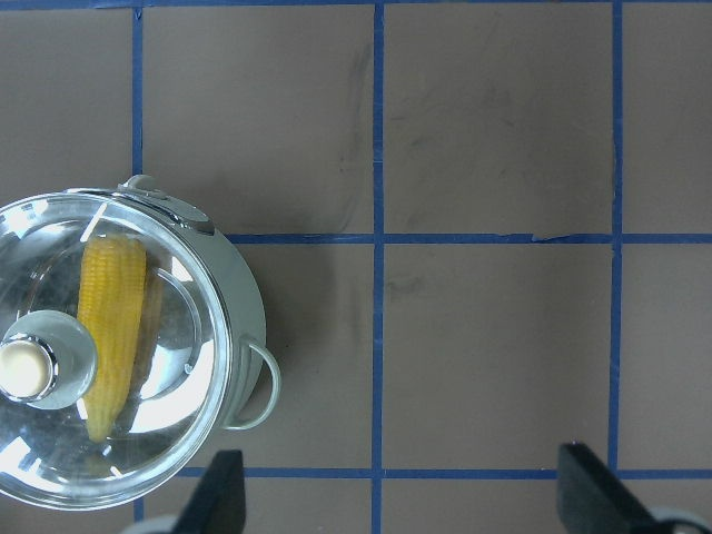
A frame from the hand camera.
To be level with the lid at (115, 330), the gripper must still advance 0.250 m.
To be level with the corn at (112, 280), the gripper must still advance 0.259 m.
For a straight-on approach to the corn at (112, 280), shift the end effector 0.211 m to the left and 0.023 m up.
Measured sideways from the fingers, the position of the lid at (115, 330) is 0.207 m to the left.
